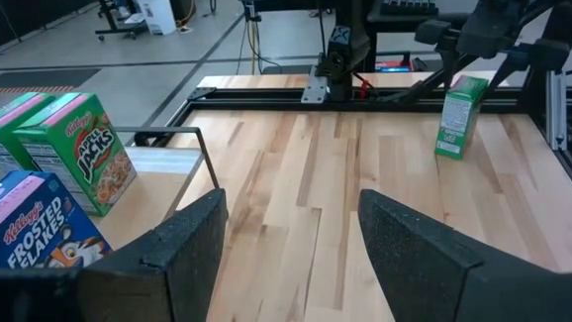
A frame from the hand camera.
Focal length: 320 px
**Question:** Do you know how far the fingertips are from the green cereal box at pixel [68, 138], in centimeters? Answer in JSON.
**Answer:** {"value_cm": 28.8}

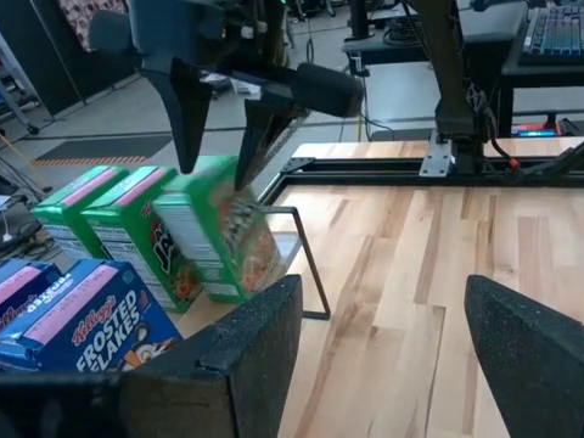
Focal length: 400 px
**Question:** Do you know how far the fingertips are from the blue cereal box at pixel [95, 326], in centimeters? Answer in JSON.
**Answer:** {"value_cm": 19.8}

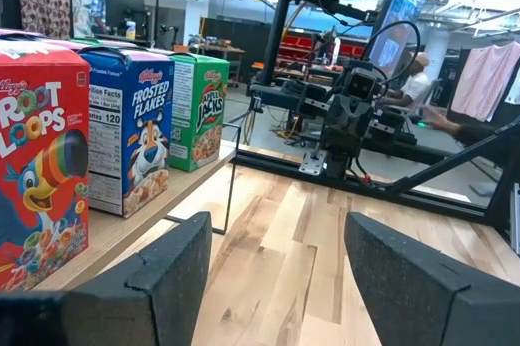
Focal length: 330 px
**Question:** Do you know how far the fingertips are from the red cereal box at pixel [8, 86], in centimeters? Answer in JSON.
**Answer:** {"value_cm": 12.6}

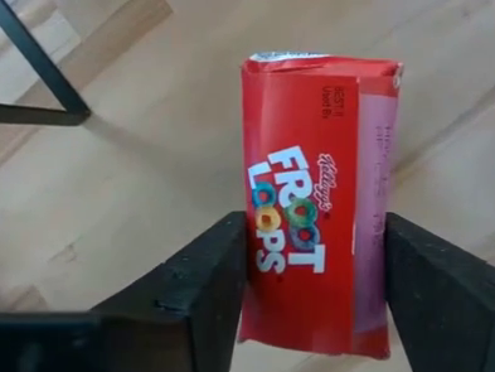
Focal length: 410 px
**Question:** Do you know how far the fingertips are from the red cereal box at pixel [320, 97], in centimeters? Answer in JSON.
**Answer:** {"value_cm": 3.7}

